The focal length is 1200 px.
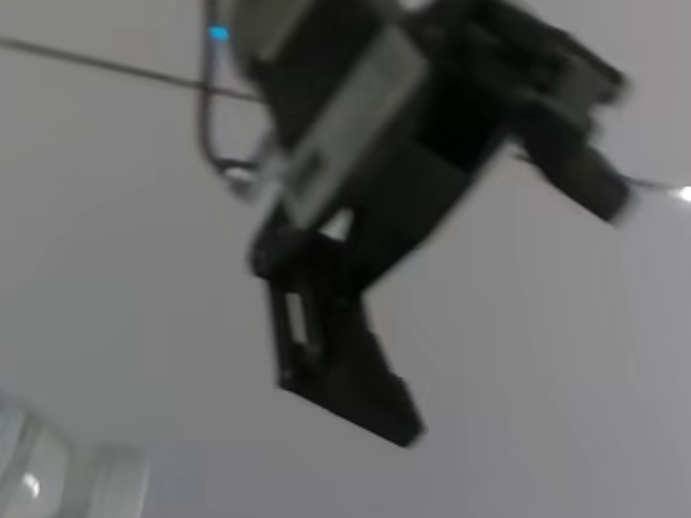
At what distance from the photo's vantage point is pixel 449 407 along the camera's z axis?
881mm

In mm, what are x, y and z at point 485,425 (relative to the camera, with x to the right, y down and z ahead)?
(103, 123, 888)

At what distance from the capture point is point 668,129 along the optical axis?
2.757 feet

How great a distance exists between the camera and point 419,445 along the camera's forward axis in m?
0.886

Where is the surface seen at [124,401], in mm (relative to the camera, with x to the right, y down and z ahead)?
(-158, 102, 847)

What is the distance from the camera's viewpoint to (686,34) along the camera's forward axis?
822 mm

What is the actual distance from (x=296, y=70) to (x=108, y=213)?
1.478 feet

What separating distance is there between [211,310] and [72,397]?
118 millimetres

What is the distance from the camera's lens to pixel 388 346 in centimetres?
86.1

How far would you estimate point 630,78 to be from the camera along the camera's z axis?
82.5cm

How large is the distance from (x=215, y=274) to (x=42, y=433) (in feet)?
1.475

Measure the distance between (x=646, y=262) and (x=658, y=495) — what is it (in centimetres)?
18.6

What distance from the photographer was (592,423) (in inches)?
35.35

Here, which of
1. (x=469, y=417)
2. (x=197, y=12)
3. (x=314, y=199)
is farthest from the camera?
(x=469, y=417)

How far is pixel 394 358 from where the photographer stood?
86.4 cm

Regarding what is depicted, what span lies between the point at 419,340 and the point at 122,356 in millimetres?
213

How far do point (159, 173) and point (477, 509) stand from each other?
34.8 cm

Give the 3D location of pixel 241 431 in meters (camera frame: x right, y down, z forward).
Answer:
(-0.076, 0.125, 0.864)

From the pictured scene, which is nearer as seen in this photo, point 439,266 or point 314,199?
point 314,199

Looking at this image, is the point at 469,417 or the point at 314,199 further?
the point at 469,417

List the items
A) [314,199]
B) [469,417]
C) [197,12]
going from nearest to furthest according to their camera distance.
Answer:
[314,199] → [197,12] → [469,417]

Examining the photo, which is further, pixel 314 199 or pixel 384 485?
pixel 384 485

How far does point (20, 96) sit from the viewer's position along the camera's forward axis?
30.87 inches
